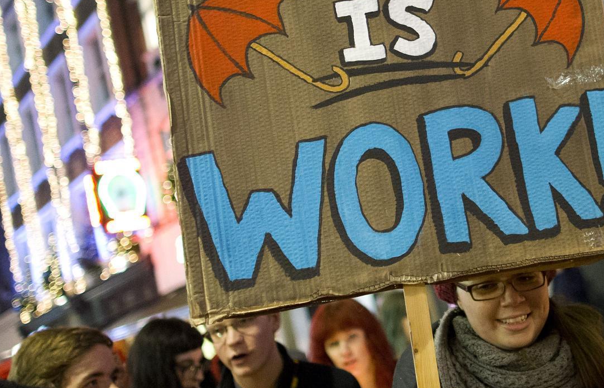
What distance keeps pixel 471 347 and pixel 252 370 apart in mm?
1281

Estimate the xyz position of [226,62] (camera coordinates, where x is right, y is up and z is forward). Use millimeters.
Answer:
(-205, 363, 2560)

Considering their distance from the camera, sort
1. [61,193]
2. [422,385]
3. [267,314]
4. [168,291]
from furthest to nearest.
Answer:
[61,193] > [168,291] > [267,314] > [422,385]

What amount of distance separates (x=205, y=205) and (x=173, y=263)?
17980 millimetres

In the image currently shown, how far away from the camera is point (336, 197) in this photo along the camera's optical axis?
2472 mm

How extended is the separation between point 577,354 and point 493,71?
2.77 ft

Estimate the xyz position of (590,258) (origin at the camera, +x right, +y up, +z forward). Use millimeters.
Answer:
(777, -175, 2415)

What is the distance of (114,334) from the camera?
24156 millimetres

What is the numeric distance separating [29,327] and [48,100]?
7.34 metres

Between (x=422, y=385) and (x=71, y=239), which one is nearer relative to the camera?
(x=422, y=385)

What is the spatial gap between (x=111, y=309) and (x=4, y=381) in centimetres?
2202

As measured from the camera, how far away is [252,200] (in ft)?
8.19

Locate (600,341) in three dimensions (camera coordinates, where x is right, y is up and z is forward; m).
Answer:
(0.87, -0.43, 2.61)

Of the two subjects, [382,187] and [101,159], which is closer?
[382,187]

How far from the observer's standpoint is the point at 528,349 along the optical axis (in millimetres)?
2588

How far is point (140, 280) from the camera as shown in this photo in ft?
72.2

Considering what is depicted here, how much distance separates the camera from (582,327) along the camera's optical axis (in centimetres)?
264

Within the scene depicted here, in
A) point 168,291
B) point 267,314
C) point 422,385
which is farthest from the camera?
point 168,291

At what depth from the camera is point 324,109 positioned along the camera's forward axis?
2533 mm

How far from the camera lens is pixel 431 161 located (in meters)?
2.47

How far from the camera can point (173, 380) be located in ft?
15.8

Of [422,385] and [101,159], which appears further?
[101,159]

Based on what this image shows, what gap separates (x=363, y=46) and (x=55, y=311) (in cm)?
2635
